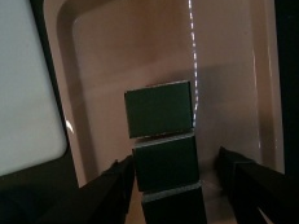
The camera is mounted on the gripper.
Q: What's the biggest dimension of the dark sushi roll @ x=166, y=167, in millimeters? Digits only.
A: 37
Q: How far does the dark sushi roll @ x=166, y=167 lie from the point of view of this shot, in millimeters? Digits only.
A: 124
